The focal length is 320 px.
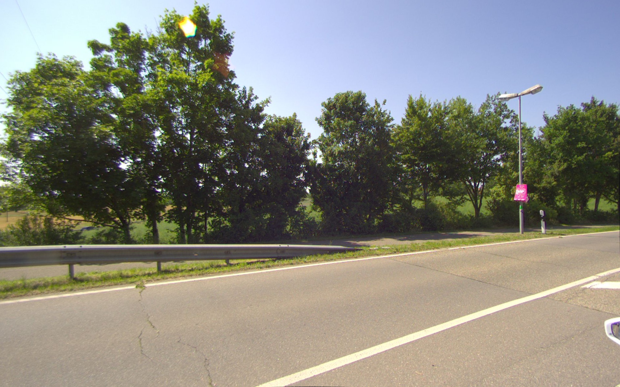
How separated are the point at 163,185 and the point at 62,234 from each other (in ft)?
15.4

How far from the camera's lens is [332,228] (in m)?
15.7

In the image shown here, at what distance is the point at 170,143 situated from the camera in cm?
1245

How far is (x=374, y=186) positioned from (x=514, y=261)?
385 inches

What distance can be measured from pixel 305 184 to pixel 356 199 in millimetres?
3369

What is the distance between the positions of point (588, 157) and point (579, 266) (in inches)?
1109

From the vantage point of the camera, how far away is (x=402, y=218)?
1773 cm

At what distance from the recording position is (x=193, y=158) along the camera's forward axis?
12.1 meters

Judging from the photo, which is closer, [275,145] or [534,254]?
[534,254]

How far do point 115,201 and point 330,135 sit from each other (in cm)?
947

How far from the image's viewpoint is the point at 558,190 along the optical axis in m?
29.0

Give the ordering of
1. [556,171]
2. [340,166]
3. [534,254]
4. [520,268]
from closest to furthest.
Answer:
[520,268], [534,254], [340,166], [556,171]

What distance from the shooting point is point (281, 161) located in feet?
46.4

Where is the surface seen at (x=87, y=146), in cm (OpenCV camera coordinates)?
(-704, -148, 995)

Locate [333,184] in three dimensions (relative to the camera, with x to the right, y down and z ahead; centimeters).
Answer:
(112, -56, 1656)

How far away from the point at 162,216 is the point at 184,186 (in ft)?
5.51

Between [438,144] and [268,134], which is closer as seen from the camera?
[268,134]

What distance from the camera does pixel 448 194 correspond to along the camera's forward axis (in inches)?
843

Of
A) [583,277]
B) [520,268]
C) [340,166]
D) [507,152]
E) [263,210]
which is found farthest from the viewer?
[507,152]

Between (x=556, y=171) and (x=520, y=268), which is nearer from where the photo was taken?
(x=520, y=268)

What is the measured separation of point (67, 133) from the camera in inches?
456

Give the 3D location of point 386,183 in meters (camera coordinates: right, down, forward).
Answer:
(4.10, -0.66, 17.55)

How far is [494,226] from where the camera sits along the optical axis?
2074 centimetres
